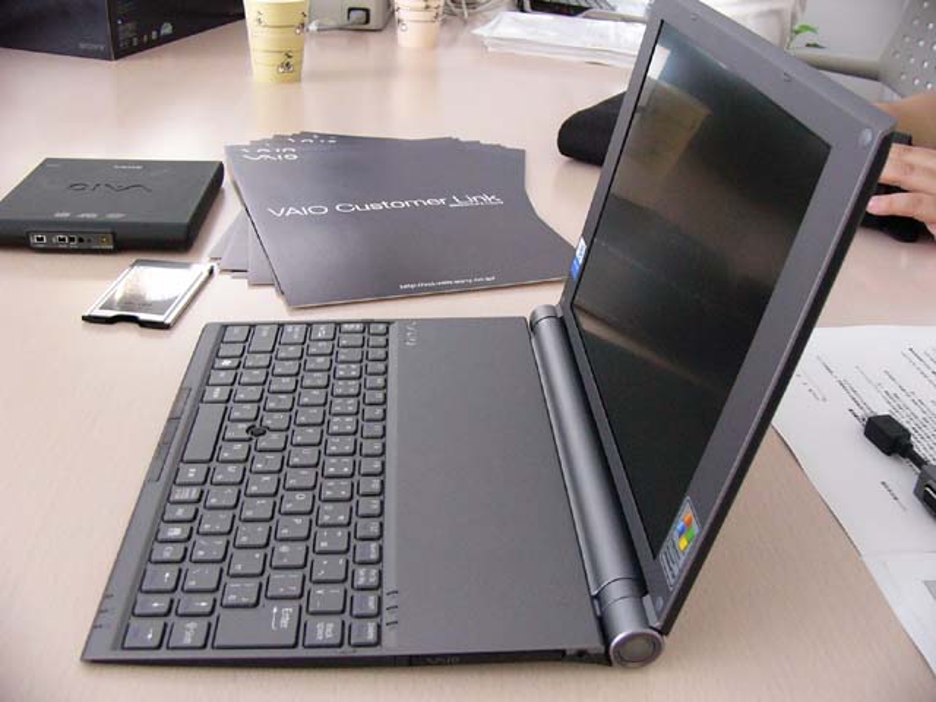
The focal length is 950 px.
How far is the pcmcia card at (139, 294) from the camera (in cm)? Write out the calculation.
Edge pixels: (82, 317), (213, 266)
Real span ≈ 8.8 cm
Span in pixels = √((213 - 82)² + (317 - 266)²) = 141 px
Distance = focal length · real span / span in pixels = 950 · 8.8 / 141 = 59.3 cm
